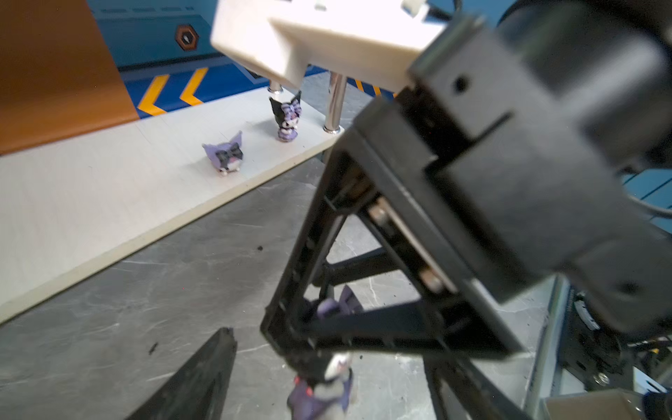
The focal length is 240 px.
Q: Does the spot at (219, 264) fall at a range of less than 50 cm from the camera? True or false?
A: true
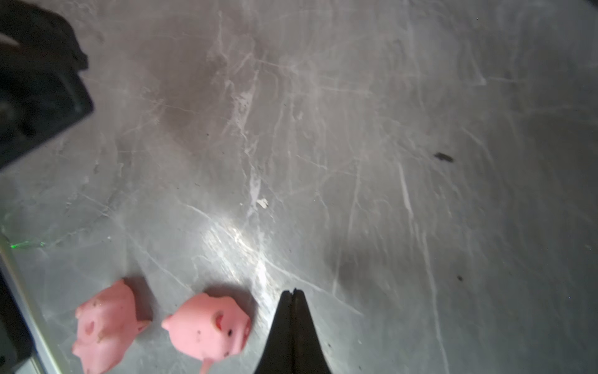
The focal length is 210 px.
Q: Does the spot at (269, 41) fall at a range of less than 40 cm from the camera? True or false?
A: true
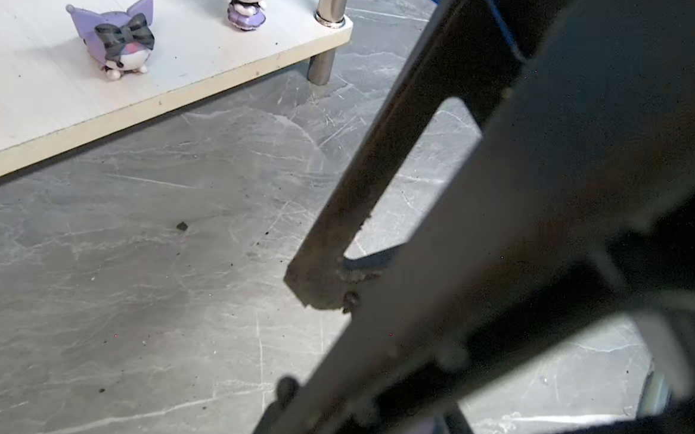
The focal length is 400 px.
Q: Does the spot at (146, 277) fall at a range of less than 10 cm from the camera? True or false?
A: false
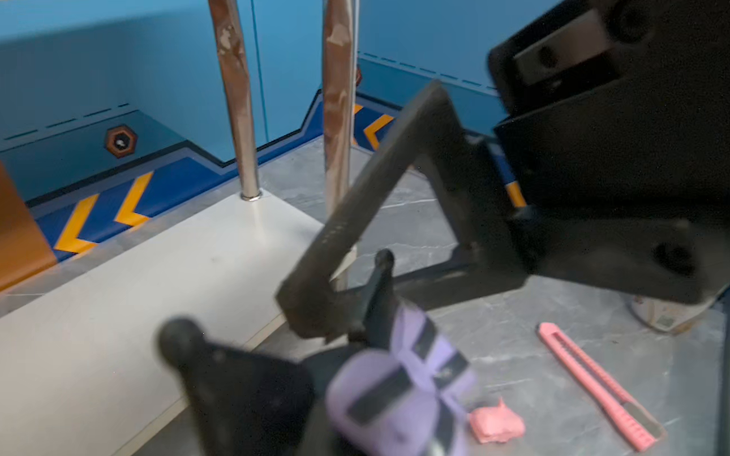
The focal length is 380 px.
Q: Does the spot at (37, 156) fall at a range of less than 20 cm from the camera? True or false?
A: false
